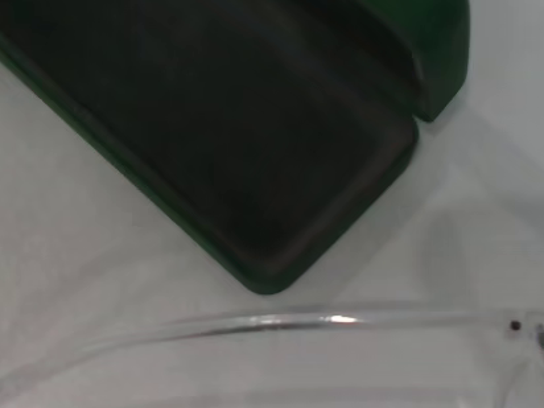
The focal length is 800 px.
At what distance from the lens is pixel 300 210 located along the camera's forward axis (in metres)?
0.223

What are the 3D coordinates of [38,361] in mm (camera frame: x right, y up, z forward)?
(-63, -43, 226)

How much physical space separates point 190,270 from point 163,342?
2.2 cm

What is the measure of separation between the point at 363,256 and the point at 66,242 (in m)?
0.086

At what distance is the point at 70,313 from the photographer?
0.755ft

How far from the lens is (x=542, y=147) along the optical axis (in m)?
0.244

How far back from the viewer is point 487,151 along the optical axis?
0.244 m

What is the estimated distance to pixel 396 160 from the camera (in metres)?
0.233

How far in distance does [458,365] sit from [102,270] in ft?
0.344

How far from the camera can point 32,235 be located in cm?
23.8

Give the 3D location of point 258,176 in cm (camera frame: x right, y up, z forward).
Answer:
(-0.4, 0.8, 22.6)

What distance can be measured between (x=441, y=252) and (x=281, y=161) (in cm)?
5.5

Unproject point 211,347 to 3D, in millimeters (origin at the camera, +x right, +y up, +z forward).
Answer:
(-17, -40, 226)

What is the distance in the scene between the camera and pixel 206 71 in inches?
9.30

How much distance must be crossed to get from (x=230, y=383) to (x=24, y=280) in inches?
2.58

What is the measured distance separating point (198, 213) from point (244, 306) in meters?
0.030

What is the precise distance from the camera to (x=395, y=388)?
22.0 centimetres

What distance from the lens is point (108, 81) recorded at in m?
0.236
